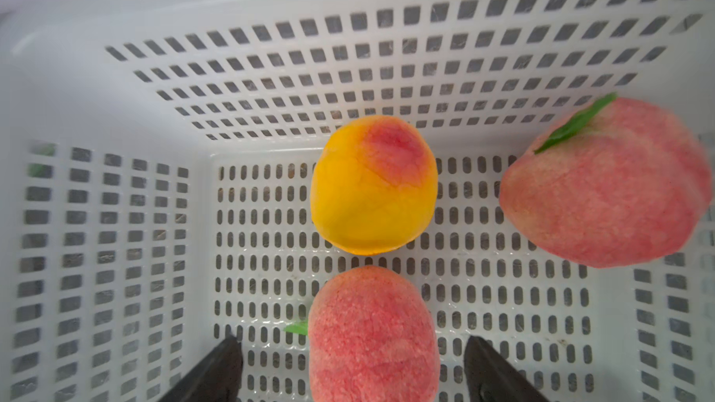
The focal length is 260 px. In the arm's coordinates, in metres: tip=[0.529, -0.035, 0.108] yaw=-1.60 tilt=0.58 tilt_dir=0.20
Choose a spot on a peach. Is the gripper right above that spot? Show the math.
Peach: pixel (373, 352)
Spot straight below the gripper: (359, 331)
Offset right in the picture ≈ 0.006 m
Offset up in the picture ≈ -0.008 m
Picture right, in the arm's axes = (cos(yaw), sin(yaw)) = (cos(-1.60), sin(-1.60)) = (-0.029, -1.000)
Picture up, in the arm's axes = (-sin(yaw), cos(yaw)) = (1.000, -0.029)
Move = offset right × picture right + offset up × picture up = 0.006 × (-0.029, -1.000) + (-0.008) × (1.000, -0.029) = (-0.008, -0.006) m
Target = tip + move = (0.529, -0.035) + (-0.008, -0.006) = (0.521, -0.041) m
Distance to move = √((-0.008)² + (-0.006)²) = 0.010 m
Lined up (within 0.02 m)? 0.010 < 0.02, so yes
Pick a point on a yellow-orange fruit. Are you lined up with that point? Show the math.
Yellow-orange fruit: pixel (373, 185)
Spot straight below the gripper: (359, 331)
Offset right in the picture ≈ 0.006 m
Offset up in the picture ≈ 0.060 m
Picture right, in the arm's axes = (cos(yaw), sin(yaw)) = (cos(-1.60), sin(-1.60)) = (-0.029, -1.000)
Picture up, in the arm's axes = (-sin(yaw), cos(yaw)) = (1.000, -0.029)
Move = offset right × picture right + offset up × picture up = 0.006 × (-0.029, -1.000) + 0.060 × (1.000, -0.029) = (0.060, -0.008) m
Target = tip + move = (0.529, -0.035) + (0.060, -0.008) = (0.589, -0.043) m
Distance to move = √(0.060² + (-0.008)²) = 0.061 m
Lined up (within 0.02 m)? 0.061 ≥ 0.02, so no
